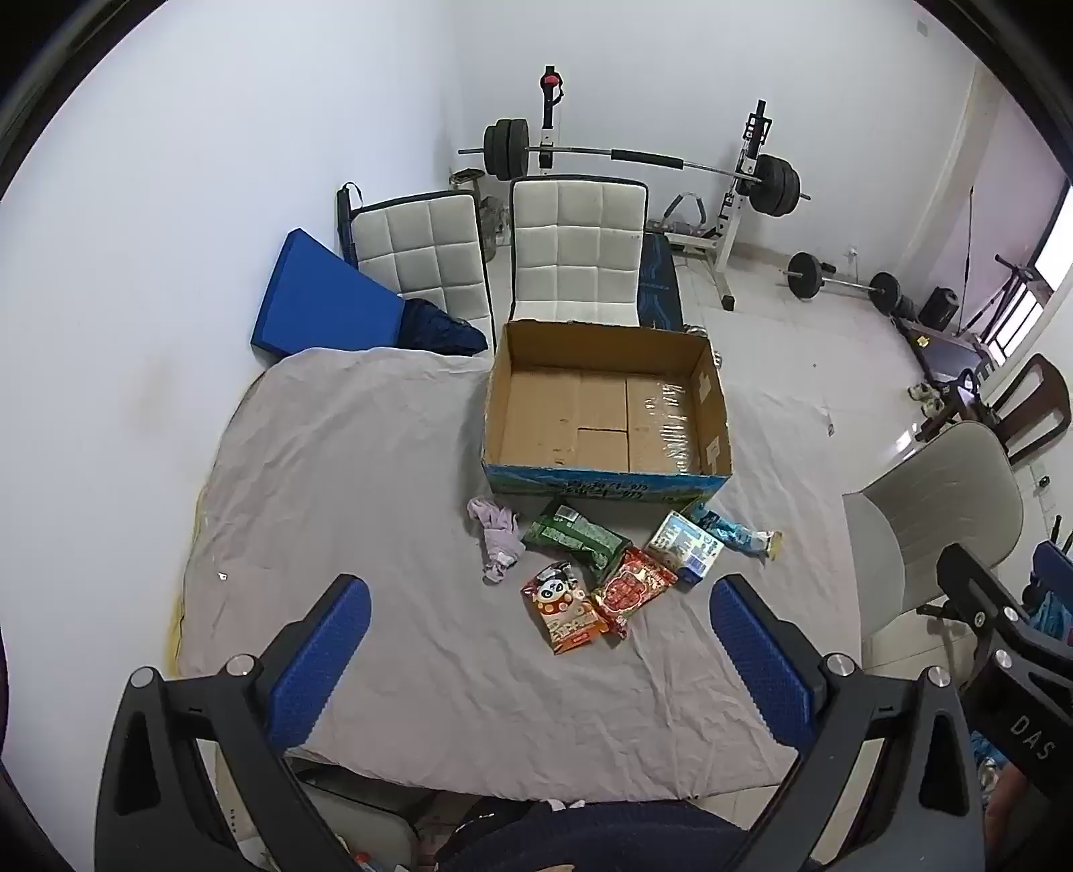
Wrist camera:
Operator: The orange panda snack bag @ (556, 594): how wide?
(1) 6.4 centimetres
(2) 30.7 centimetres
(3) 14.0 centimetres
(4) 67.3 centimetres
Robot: 1
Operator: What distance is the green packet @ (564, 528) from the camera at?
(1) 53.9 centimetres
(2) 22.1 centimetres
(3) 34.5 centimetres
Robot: 1
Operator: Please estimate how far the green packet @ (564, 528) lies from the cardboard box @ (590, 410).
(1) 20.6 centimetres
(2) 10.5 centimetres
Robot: 1
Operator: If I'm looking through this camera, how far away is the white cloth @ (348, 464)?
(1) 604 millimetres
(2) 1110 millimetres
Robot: 1
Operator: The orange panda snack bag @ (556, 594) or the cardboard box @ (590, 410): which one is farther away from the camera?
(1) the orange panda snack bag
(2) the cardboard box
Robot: 2
